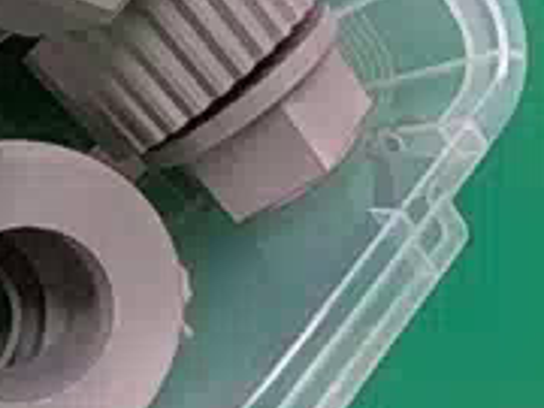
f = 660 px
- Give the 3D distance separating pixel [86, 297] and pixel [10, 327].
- ~4.1 centimetres
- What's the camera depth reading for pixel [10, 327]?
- ~23.2 centimetres
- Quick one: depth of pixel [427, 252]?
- ~21.6 centimetres
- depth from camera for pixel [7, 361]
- ~22.9 centimetres
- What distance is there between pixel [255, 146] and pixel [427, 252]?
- ~7.5 centimetres
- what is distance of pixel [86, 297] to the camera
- ~21.3 centimetres
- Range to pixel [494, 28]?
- ~23.3 centimetres
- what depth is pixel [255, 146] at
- ~24.5 centimetres
